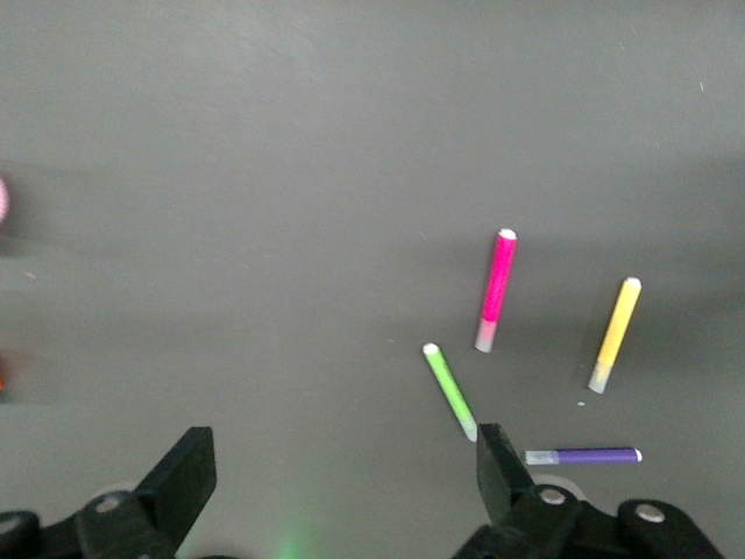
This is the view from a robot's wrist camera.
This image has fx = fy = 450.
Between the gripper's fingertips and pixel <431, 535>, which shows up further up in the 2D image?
the gripper's fingertips
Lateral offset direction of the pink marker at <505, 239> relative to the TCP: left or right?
right
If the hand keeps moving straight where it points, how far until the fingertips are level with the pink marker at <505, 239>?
approximately 29.2 cm
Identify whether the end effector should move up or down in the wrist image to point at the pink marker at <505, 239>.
up
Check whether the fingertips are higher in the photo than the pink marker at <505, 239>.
no
